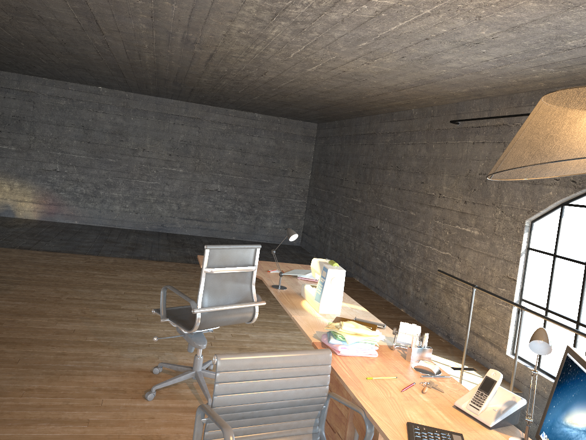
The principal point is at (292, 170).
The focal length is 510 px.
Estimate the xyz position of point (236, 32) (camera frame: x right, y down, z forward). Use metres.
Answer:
(-0.43, -1.06, 3.90)

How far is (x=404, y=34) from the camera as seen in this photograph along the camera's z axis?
3312 mm

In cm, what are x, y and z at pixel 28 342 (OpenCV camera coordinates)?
(-194, 127, 372)

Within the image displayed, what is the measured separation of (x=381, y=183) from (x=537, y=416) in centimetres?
375

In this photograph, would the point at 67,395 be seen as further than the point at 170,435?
Yes

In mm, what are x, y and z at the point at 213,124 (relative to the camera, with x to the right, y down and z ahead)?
(-1578, -920, 10054)

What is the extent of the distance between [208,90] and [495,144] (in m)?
4.36

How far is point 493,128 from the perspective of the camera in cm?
494

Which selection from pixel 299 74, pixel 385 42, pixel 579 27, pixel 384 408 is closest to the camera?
pixel 384 408

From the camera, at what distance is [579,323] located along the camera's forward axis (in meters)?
3.75

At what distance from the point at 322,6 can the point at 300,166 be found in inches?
300

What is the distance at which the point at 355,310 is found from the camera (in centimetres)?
310

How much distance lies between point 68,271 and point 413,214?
413 cm

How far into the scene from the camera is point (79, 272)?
229 inches

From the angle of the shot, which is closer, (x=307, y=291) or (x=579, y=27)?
(x=579, y=27)

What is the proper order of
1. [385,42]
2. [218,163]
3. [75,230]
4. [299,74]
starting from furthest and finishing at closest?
[218,163], [75,230], [299,74], [385,42]

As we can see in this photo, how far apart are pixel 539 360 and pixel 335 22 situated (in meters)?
3.12

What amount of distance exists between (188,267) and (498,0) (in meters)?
5.45

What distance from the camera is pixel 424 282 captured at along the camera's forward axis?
5775 mm

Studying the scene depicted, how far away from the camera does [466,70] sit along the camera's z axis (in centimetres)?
407

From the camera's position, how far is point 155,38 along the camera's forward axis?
4.52m

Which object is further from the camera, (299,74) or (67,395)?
(299,74)

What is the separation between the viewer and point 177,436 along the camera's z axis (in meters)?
2.78
